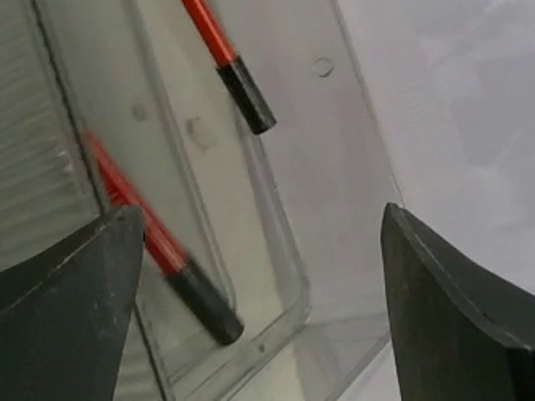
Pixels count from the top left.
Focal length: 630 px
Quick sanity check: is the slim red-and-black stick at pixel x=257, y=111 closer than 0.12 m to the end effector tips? No
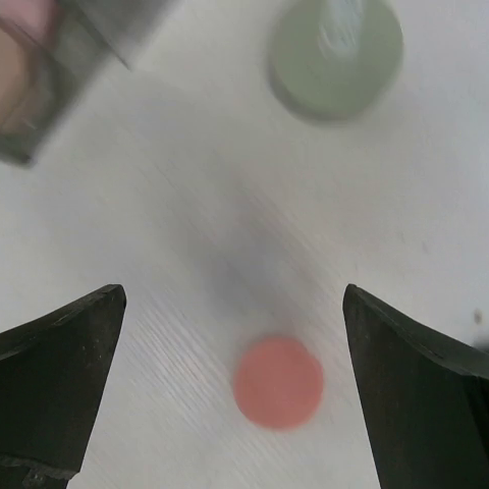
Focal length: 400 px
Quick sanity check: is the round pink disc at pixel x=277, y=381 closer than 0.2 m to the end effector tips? Yes
